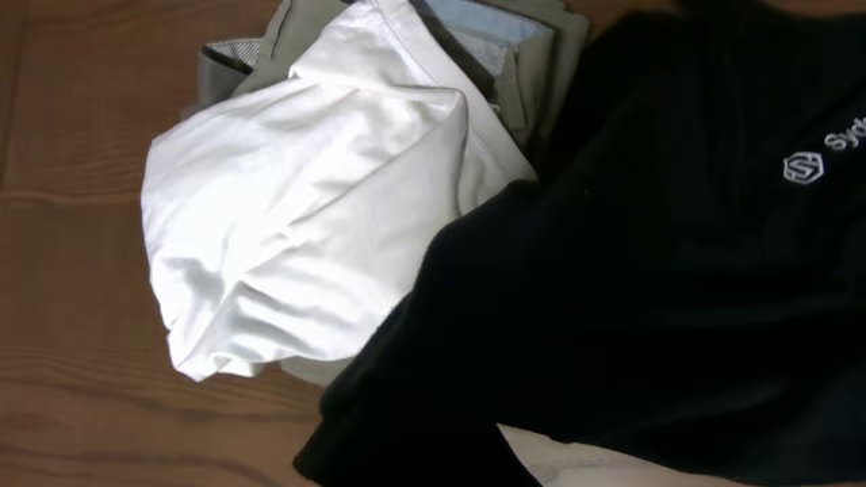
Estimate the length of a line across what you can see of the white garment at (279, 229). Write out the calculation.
True span ≈ 23.6 cm
Edge pixels: (161, 310), (479, 94)
Apparent span = √((479 - 161)² + (310 - 94)²) = 384 px
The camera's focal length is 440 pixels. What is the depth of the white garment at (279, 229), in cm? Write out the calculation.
Distance = focal length × true span / apparent span = 440 × 23.6 / 384 = 27.0 cm
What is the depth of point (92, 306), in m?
0.441
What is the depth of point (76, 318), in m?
0.445
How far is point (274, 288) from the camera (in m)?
0.271
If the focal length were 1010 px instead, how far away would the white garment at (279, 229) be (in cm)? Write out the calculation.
Distance = focal length × true span / apparent span = 1010 × 23.6 / 384 = 62.1 cm
